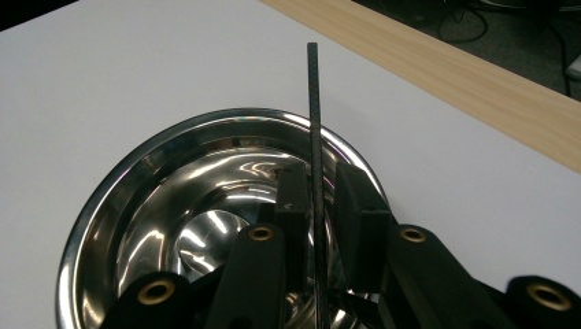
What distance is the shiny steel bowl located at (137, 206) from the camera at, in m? 0.151 m
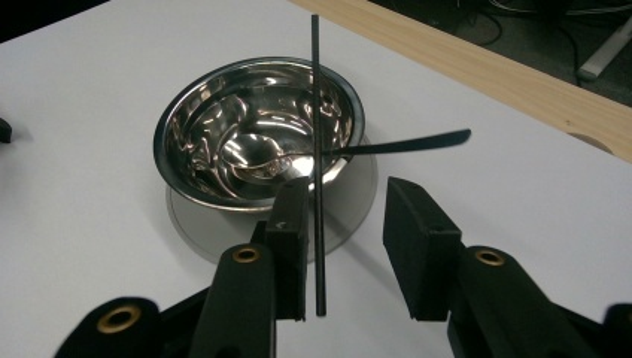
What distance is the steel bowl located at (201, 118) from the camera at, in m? 0.242 m
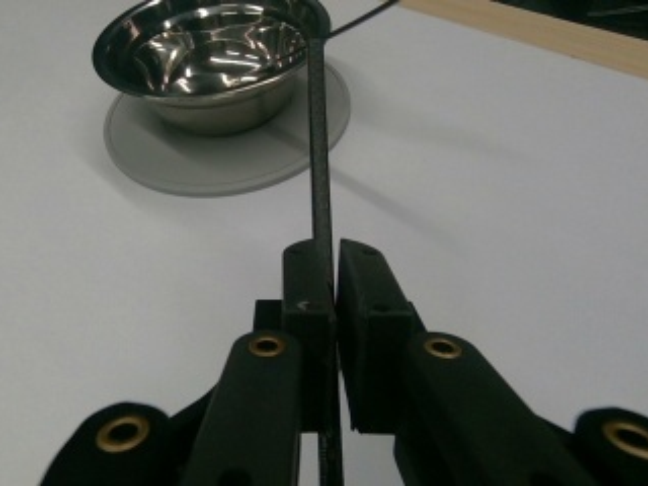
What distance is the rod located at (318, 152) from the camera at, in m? 0.122 m
